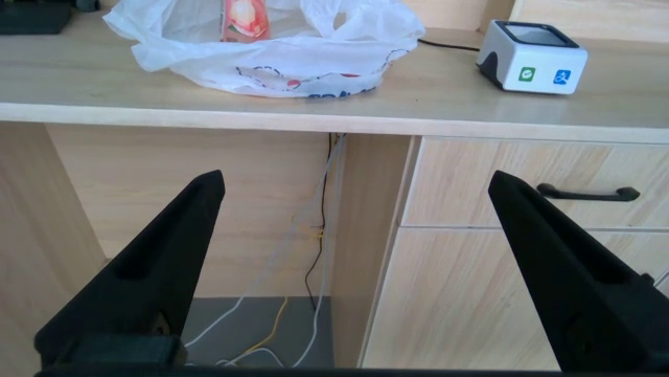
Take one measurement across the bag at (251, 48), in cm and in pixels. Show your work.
Real size ~ 30.5 cm
Endpoints: (132, 48), (413, 48)
Size in pixels = 413 - 132 = 281 px
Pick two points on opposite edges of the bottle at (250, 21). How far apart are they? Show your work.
Real size ~ 5.8 cm
Endpoints: (222, 21), (268, 21)
Size in pixels = 268 - 222 = 46 px
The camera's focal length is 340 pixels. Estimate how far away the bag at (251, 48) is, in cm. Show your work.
Depth = focal length * real size / size in pixels = 340 * 30.5 / 281 = 36.9 cm
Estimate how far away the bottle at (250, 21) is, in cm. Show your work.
Depth = focal length * real size / size in pixels = 340 * 5.8 / 46 = 42.9 cm
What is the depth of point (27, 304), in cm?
82.3
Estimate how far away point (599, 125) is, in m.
0.389
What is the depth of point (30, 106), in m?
0.334
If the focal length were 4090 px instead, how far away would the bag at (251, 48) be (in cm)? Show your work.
Depth = focal length * real size / size in pixels = 4090 * 30.5 / 281 = 443.9 cm
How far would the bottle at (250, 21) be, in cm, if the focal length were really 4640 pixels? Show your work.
Depth = focal length * real size / size in pixels = 4640 * 5.8 / 46 = 585.0 cm
